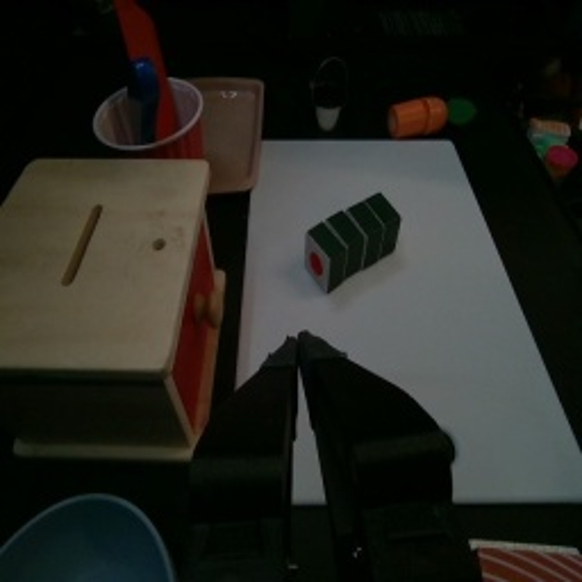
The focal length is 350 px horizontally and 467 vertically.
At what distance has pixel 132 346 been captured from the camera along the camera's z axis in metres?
0.188

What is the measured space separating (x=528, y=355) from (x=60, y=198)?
0.389 m

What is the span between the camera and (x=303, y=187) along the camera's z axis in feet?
1.418

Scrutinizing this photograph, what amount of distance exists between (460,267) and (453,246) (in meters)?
0.024

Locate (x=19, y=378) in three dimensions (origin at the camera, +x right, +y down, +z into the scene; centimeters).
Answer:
(-15.7, 3.7, 19.9)

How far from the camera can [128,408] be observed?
21.8 cm

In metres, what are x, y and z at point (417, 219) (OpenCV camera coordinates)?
(0.142, -0.063, 0.397)

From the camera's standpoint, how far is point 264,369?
10.9 cm

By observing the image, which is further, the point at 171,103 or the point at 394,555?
the point at 171,103

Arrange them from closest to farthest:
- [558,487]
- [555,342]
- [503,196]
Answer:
1. [558,487]
2. [555,342]
3. [503,196]

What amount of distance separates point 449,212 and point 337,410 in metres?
0.371

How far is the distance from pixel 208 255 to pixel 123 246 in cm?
8.1

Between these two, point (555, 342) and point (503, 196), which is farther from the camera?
point (503, 196)

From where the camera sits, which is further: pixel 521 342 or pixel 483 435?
pixel 521 342

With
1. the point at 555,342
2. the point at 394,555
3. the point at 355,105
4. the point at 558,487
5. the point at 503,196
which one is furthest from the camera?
the point at 355,105

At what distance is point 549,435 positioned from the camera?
0.261 metres

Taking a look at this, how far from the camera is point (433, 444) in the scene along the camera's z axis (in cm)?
7.2

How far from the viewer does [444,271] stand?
0.353 meters

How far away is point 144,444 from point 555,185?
49.5 centimetres

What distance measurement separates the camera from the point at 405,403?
0.277ft

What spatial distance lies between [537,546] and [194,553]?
0.206 meters

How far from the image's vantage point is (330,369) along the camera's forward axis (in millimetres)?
106

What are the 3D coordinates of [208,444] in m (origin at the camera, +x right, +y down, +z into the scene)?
(-0.018, 0.024, 0.074)
